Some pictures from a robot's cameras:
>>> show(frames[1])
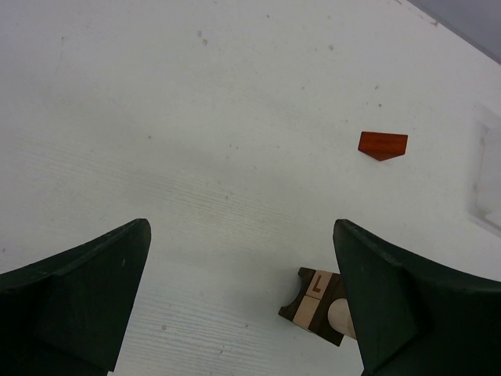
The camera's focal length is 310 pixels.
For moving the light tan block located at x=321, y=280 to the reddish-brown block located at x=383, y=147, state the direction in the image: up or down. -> up
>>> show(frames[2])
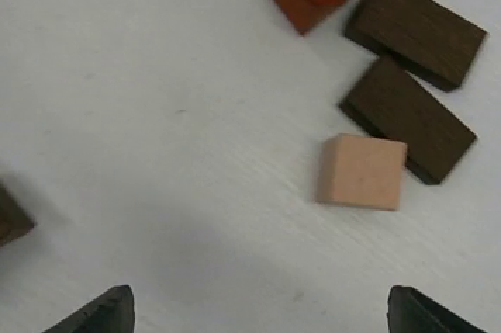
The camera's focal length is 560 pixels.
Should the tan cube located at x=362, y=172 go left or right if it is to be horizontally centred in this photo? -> left
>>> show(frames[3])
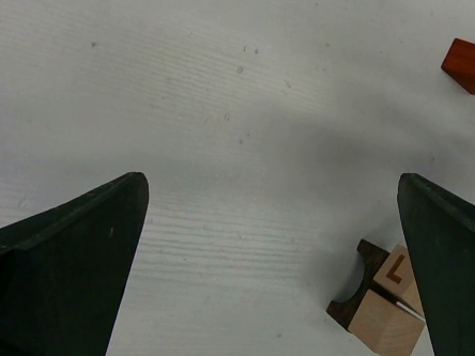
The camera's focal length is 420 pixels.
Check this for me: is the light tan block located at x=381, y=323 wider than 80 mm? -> no
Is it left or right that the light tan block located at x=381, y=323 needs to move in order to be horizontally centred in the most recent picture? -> left
